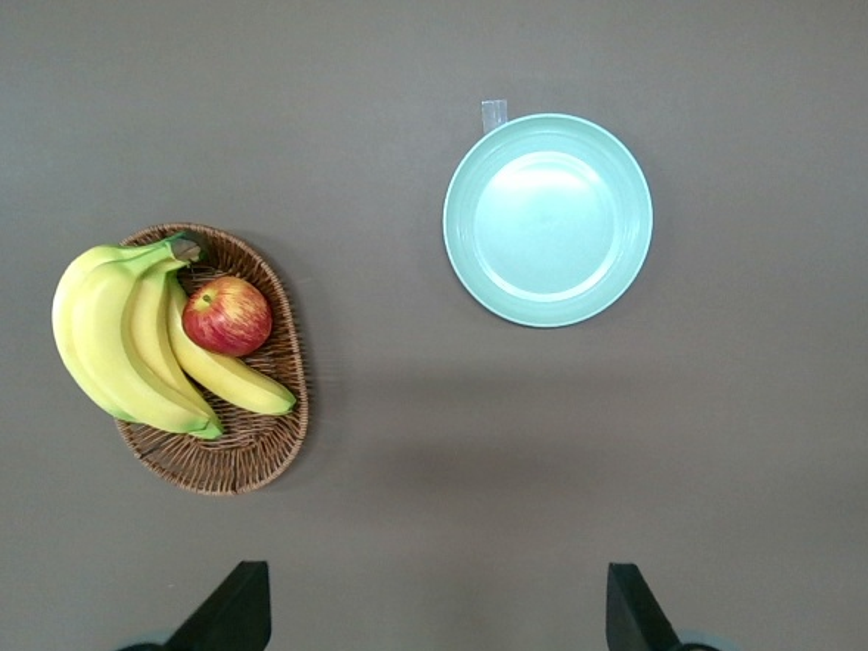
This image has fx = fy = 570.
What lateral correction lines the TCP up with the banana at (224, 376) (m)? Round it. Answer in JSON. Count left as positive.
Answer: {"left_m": 0.23}
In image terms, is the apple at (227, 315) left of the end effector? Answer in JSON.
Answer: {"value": true}
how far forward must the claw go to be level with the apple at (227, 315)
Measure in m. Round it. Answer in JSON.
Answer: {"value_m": 0.36}
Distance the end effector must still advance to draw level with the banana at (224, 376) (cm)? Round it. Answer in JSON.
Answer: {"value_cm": 38}
